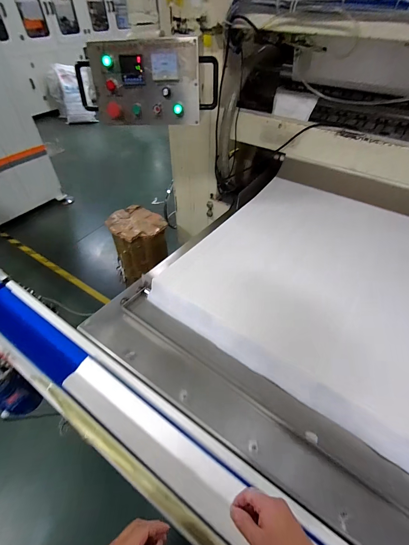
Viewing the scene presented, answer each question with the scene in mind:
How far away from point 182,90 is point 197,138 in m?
0.505

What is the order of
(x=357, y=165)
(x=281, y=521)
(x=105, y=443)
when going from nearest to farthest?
(x=281, y=521)
(x=105, y=443)
(x=357, y=165)

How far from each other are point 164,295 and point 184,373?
25.2 centimetres

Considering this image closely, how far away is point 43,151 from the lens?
2.255 metres

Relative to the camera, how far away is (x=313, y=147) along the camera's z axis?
1016 millimetres

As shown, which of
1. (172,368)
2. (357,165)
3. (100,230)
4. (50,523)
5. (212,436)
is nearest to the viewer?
(212,436)

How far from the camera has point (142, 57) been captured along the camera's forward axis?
0.757 m

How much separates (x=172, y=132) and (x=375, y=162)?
3.007 feet

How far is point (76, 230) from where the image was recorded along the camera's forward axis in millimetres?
2573

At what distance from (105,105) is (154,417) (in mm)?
925

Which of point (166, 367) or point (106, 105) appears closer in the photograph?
point (166, 367)

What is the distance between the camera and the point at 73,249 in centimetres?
254.1

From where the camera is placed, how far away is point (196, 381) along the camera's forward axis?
701 mm

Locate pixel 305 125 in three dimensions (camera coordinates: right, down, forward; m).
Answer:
(0.386, -0.559, 0.989)

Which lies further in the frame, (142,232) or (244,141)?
(142,232)

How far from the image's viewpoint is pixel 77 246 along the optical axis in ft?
8.302

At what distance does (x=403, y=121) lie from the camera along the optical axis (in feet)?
3.392

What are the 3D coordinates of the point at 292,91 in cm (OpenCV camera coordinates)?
(36.5, -75.2, 107.7)

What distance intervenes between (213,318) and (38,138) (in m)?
2.286

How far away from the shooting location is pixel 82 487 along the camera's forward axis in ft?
3.770

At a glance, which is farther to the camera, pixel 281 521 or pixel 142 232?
pixel 142 232

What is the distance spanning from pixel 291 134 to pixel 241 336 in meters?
0.810

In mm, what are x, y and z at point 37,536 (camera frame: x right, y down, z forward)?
(-671, 1060, 1042)
